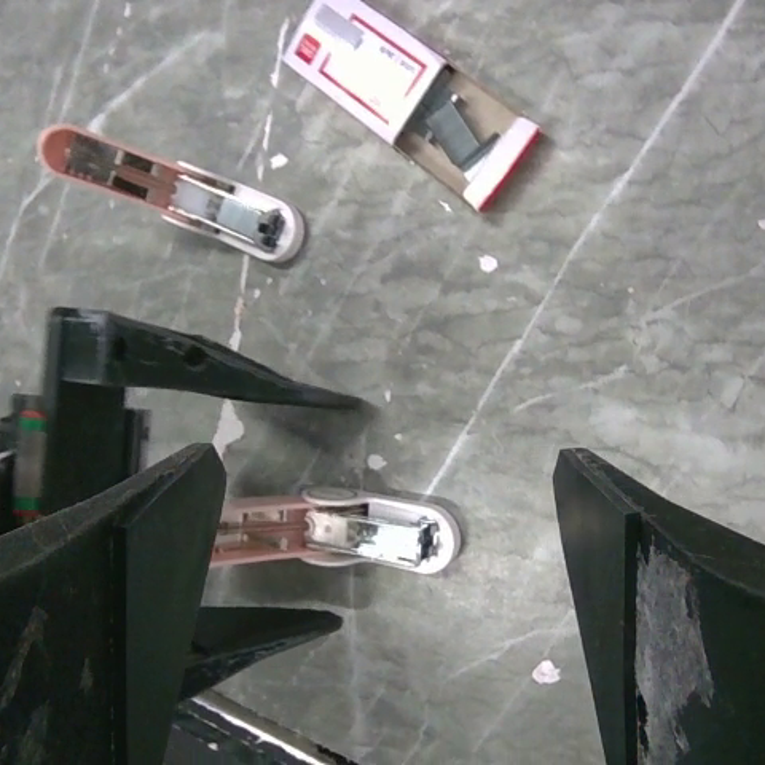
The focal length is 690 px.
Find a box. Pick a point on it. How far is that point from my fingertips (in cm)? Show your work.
Where the fingertips would meet: pixel (387, 466), depth: about 14.9 cm
Box: pixel (418, 102), depth: about 26.9 cm
Ahead = object depth - fingertip depth = 26.9 - 14.9 = 12.0 cm
Right of the fingertips: about 0.7 cm
Down from the fingertips: about -12.6 cm
Straight-line distance = sqrt(ahead^2 + right^2 + down^2) = sqrt(12.0^2 + 0.7^2 + (-12.6)^2) = 17.4 cm
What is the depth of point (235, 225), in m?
0.302
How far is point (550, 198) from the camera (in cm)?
26.0
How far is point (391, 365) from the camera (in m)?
0.291
